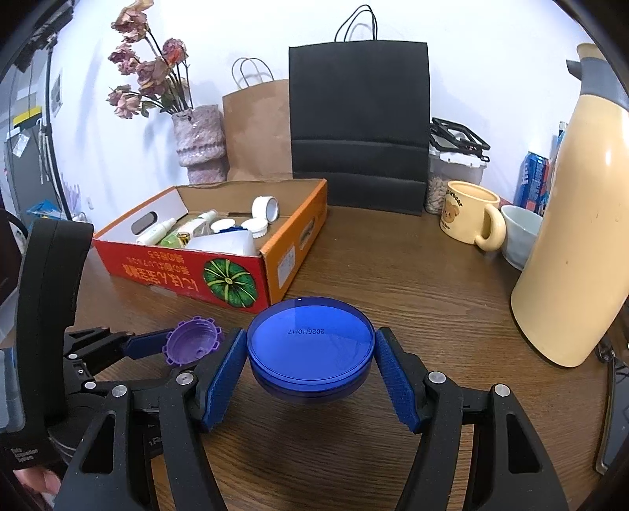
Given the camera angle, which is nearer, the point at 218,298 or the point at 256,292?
the point at 256,292

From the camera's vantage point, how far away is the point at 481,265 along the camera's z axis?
0.269m

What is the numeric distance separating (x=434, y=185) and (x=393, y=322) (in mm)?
296

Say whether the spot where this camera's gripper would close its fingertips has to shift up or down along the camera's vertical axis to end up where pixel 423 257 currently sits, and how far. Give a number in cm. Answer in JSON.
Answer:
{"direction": "up", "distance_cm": 4.9}

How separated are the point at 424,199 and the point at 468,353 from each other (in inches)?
12.64

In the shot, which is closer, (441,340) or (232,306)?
(441,340)

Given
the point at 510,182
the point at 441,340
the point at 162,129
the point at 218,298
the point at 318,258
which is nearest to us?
the point at 441,340

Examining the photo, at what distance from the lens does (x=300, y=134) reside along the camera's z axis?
401 mm

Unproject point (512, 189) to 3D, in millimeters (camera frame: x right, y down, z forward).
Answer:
(458, -176, 387)

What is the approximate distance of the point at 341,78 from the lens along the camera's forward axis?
0.318 meters

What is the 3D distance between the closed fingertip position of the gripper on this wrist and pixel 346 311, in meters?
0.022

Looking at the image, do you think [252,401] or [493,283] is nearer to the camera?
[252,401]

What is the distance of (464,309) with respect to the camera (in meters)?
0.212

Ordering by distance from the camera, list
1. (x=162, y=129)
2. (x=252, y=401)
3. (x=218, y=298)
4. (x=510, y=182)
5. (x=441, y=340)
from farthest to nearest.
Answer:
(x=162, y=129)
(x=510, y=182)
(x=218, y=298)
(x=441, y=340)
(x=252, y=401)

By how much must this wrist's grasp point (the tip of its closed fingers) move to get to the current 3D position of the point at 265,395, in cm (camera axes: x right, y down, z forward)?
(-3.5, 5.9, 3.0)

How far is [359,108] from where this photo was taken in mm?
340

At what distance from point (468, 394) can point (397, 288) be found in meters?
0.188

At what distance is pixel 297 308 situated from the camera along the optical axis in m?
0.135

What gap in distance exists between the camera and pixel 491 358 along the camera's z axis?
16.0 cm

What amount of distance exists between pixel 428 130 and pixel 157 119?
0.814 metres

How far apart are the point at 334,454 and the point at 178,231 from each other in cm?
32.7

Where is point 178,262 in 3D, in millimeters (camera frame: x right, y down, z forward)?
(-132, -4, 214)

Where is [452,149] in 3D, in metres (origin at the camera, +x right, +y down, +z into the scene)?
(0.235, -0.194, 0.316)

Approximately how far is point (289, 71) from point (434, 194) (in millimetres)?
351

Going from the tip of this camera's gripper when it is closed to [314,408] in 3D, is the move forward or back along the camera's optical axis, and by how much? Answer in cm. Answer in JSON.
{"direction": "forward", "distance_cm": 2.0}

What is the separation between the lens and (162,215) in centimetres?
40.3

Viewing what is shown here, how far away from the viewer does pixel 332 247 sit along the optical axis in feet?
1.072
